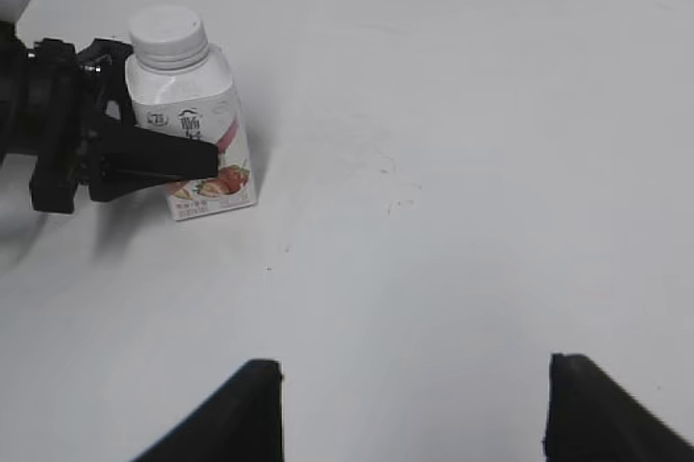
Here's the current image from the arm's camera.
Prompt: Picture the camera frozen in place: which way must the cap at (167, 37) move to reach the horizontal centre of the image?
A: left
B: right
Response: B

Prompt: what's the camera-frame offset from the cap at (167, 37) to the bottle at (179, 78) (left/right, up/down, forward/back)?
Response: Right by 2 millimetres, down by 17 millimetres and forward by 12 millimetres

Prompt: Does the width of the cap at (167, 37) fall short of 60 millimetres?
A: No
B: Yes
Response: B

